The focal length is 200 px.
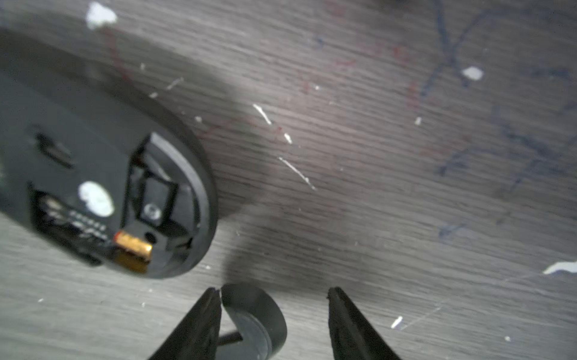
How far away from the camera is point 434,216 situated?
0.322 feet

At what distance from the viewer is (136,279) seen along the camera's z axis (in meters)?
0.100

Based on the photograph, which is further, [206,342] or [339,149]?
[339,149]

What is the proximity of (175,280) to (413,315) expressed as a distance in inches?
5.12

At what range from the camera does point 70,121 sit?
48mm

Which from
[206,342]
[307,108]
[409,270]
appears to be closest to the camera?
[206,342]

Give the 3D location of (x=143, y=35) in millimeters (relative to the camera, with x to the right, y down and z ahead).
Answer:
(-53, -49, 71)

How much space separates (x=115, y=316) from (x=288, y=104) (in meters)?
0.140

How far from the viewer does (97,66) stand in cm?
7.2

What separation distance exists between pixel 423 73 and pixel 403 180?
0.040 meters

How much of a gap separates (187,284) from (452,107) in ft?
0.468

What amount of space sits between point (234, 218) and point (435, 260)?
0.333ft

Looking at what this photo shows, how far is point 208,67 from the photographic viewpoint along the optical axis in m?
0.075

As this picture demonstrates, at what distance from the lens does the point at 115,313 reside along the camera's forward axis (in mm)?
106

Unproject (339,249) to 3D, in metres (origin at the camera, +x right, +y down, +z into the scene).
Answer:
(0.025, 0.032, 0.101)

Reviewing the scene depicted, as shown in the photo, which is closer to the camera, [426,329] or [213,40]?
[213,40]

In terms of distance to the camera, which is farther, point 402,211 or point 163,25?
point 402,211

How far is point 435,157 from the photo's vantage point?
0.090 m

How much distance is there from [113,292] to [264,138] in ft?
0.365

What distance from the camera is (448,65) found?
3.15 inches

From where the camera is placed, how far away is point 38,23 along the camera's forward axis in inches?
2.66

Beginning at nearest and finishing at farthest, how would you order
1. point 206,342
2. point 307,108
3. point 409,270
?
1. point 206,342
2. point 307,108
3. point 409,270

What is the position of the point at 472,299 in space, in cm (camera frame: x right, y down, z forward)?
(9.8, 6.0, 11.4)
